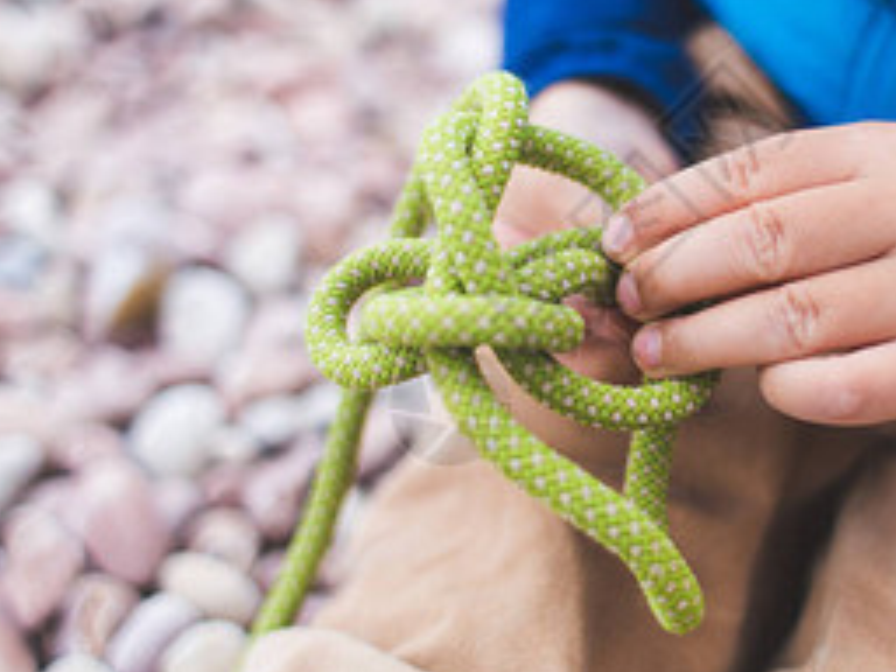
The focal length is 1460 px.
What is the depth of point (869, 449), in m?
0.388
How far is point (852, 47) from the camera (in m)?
0.405
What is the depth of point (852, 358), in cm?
30.5
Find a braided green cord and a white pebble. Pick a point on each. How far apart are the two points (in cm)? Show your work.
Braided green cord: pixel (512, 334), depth ≈ 29.1 cm
White pebble: pixel (201, 670), depth ≈ 40.9 cm
Difference in the image plane ≈ 13.7 cm
Depth difference = 40.9 - 29.1 = 11.8 cm
Distance = √(difference in the image plane² + depth difference²) = √(13.7² + 11.8²) = 18.1 cm
